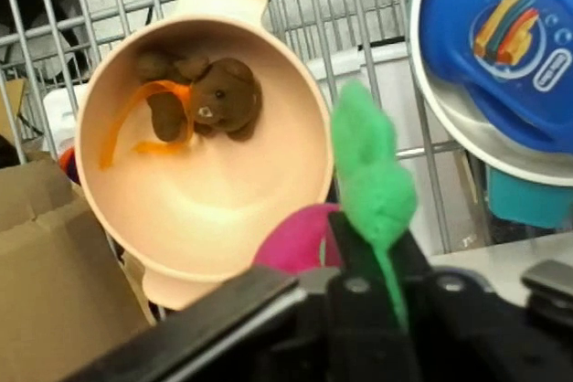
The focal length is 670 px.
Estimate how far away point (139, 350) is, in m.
0.105
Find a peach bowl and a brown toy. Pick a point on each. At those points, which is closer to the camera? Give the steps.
Peach bowl: at (206, 213), depth ≈ 34.2 cm
Brown toy: at (228, 99), depth ≈ 30.9 cm
Comparison: 30.9 < 34.2
Closer: brown toy
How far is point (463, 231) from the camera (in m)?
0.339
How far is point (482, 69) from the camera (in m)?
0.265
